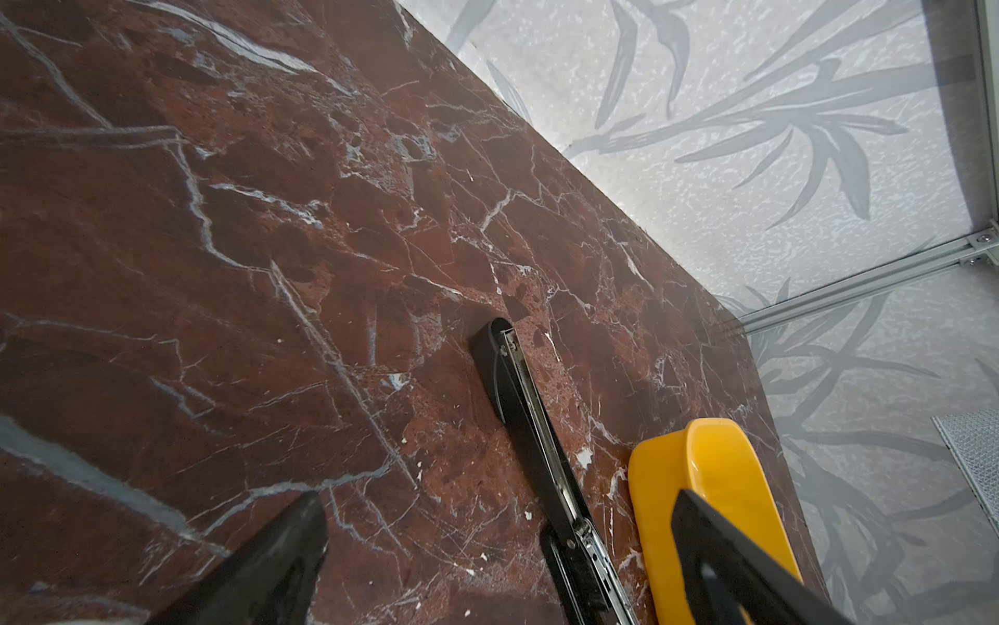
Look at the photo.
Q: Should a hand pushing the long black stapler near [591, 593] toward the gripper rest on its right side, camera's view?
A: Yes
Q: To grab the long black stapler near [591, 593], should the gripper head left or right in the camera's view?
A: Right
